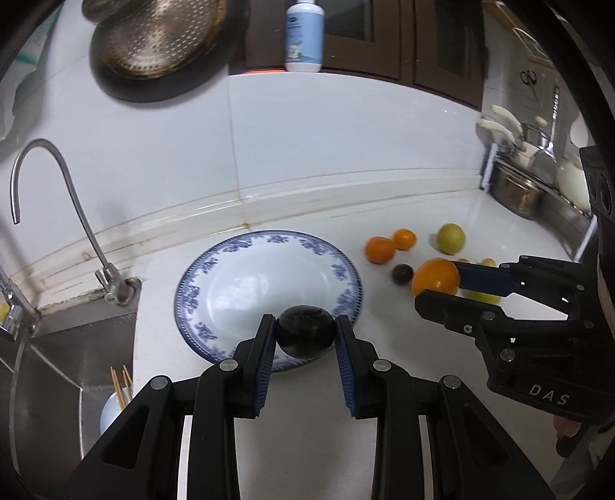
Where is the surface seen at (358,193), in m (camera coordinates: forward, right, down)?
(0.426, 0.101, -0.126)

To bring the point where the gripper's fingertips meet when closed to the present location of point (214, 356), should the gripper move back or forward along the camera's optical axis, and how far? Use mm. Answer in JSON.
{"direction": "forward", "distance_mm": 66}

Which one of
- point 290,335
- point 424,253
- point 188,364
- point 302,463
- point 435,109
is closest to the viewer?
point 290,335

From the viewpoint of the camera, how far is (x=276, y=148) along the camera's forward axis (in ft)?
1.082

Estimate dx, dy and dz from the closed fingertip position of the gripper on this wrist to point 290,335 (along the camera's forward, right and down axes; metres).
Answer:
(-0.023, -0.007, 0.001)

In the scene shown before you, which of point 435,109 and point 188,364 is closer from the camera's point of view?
point 188,364

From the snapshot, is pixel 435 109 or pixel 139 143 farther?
pixel 435 109

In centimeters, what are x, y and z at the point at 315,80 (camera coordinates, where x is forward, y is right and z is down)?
(27.5, 1.6, -26.6)

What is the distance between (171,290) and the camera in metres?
0.274

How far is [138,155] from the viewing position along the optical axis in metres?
0.247

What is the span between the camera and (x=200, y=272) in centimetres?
28.4

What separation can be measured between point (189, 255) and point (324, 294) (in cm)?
21.2

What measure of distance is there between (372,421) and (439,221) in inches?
15.29

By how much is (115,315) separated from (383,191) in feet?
1.706

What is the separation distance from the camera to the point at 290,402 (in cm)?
17.7

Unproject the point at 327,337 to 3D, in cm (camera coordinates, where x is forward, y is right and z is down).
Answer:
(11.0, 1.1, 3.8)

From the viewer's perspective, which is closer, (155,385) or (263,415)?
(155,385)

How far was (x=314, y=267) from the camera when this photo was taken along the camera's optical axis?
0.298 metres

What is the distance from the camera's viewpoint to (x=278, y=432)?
0.156m

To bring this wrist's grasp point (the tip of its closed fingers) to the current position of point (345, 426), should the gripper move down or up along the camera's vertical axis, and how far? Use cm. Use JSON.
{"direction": "down", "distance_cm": 10.4}

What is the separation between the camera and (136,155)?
246 millimetres

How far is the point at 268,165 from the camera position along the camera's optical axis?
0.344 metres

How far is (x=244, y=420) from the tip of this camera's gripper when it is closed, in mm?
118

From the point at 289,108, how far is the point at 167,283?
0.303 metres

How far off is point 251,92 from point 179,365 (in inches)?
13.67

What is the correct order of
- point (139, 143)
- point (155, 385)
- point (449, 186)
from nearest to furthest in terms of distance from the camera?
1. point (155, 385)
2. point (139, 143)
3. point (449, 186)

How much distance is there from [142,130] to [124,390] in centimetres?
32.5
